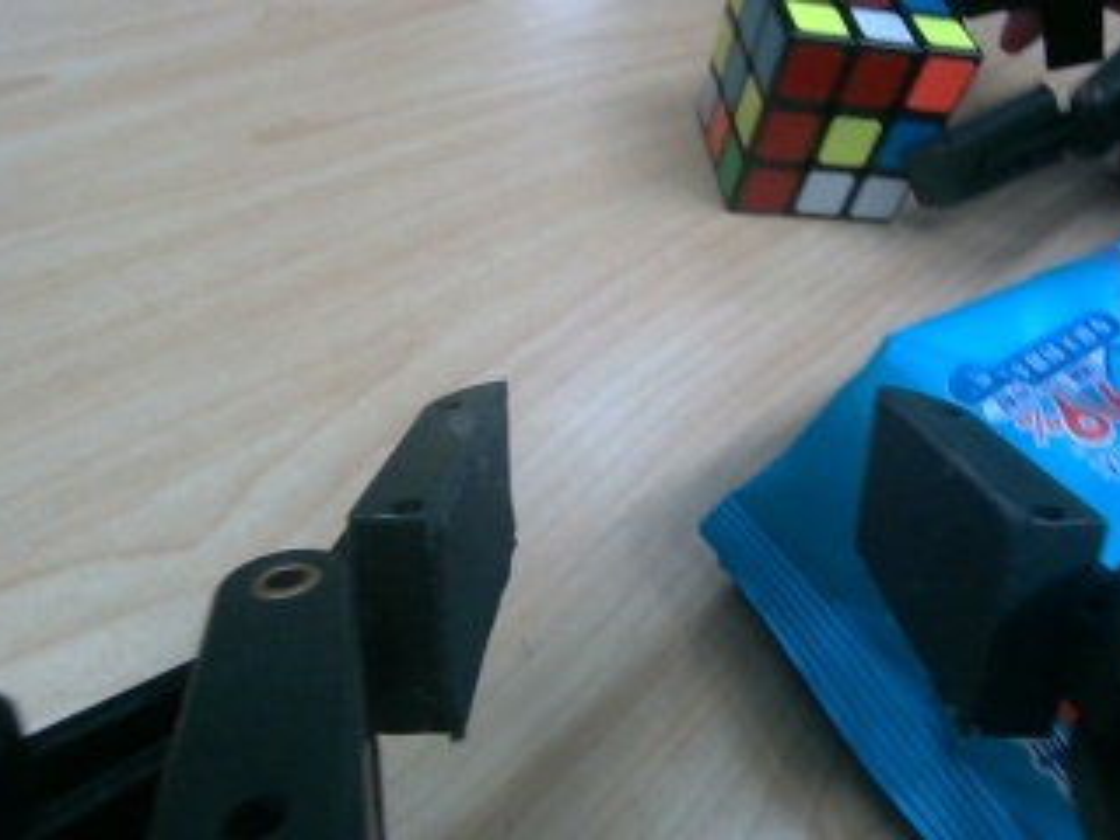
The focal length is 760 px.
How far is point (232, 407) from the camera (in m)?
0.164
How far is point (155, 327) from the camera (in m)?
0.173
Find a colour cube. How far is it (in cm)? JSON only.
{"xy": [838, 78], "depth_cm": 19.9}
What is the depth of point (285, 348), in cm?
17.5
